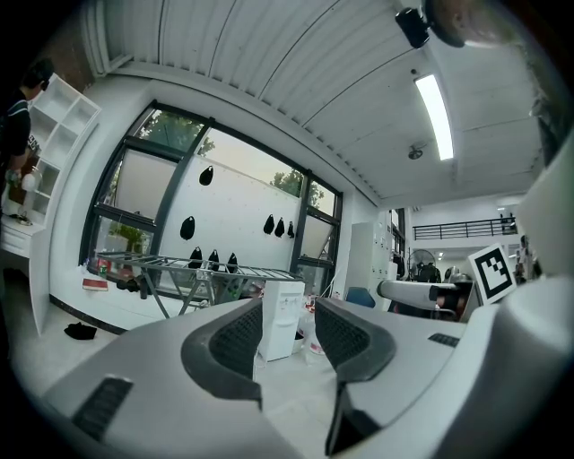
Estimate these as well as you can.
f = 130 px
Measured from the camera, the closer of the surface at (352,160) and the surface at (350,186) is the surface at (352,160).
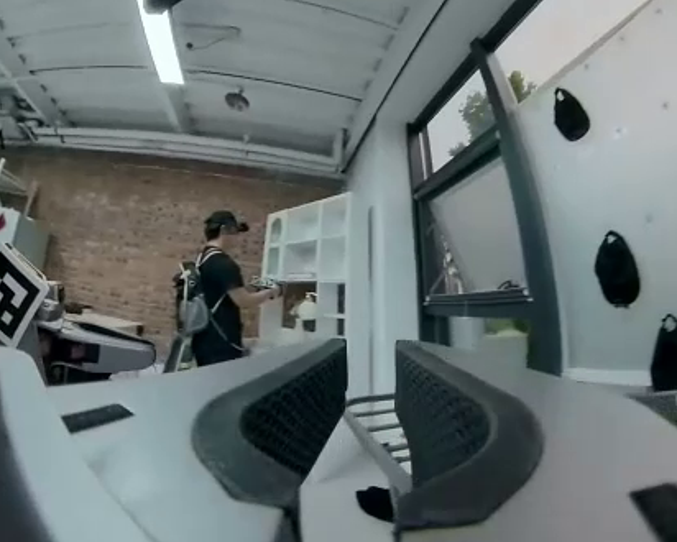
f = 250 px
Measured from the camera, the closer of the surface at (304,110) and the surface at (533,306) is the surface at (533,306).
